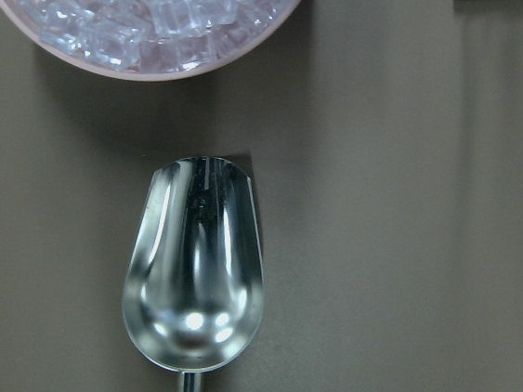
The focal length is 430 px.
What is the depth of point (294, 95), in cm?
32.7
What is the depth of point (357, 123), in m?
0.328
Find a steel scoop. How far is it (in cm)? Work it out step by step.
Location: (192, 299)
Opposite edges: (127, 274), (261, 274)
Apparent span = 261 − 127 = 134 px
Physical span ≈ 9.4 cm
Depth = focal length × physical span / apparent span = 430 × 9.4 / 134 = 30.2 cm
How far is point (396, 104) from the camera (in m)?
0.328
